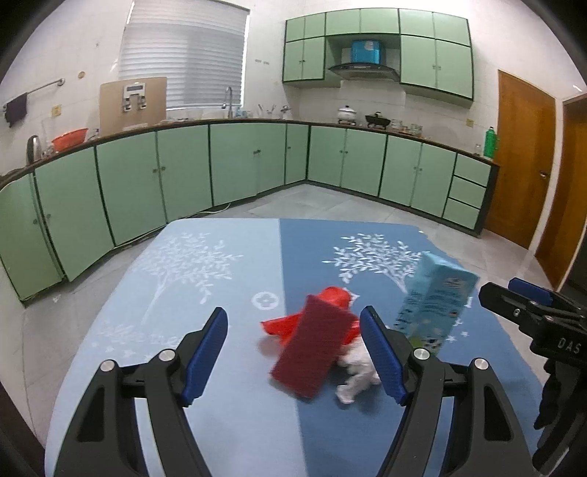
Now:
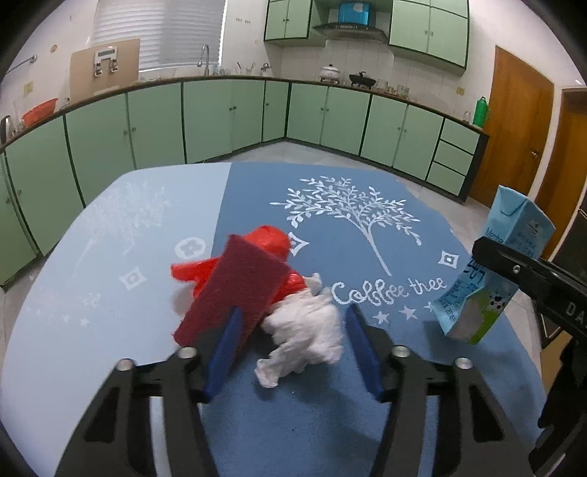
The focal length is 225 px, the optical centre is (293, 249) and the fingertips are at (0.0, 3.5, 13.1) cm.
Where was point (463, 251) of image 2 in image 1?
[476, 293]
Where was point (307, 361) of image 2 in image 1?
[371, 383]
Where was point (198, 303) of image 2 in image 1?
[288, 348]
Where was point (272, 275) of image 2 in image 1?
[343, 325]
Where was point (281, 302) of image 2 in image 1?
[351, 345]
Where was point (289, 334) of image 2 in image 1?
[359, 368]
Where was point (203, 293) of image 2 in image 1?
[292, 341]
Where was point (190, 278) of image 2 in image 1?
[279, 330]
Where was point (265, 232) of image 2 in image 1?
[332, 291]
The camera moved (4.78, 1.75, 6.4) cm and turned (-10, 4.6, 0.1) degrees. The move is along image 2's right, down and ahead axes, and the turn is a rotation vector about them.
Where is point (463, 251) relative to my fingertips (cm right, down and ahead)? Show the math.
In image 1: (476, 293)
Lens distortion: too large to triangulate
Estimated depth ~ 23.5 cm
Right of the camera ~ 22.4 cm
Down from the camera ~ 0.3 cm
Offset = (right, down, depth) - fingertips = (22.4, 0.3, 23.5) - (0.0, 3.5, 13.1) = (22.4, -3.2, 10.4) cm
Between the fingers? no
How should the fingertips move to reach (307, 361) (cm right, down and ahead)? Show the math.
In image 1: (371, 383)
Lens distortion: too large to triangulate
Estimated depth ~ 11.4 cm
Right of the camera ~ 0.8 cm
Down from the camera ~ 6.2 cm
Offset = (right, down, depth) - fingertips = (0.8, 6.2, 11.4) - (0.0, 3.5, 13.1) = (0.8, 2.7, -1.7) cm
Between the fingers? no
